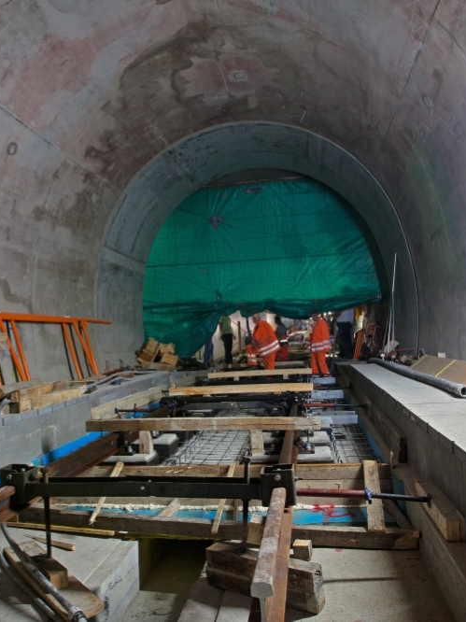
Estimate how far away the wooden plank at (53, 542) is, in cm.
351.6
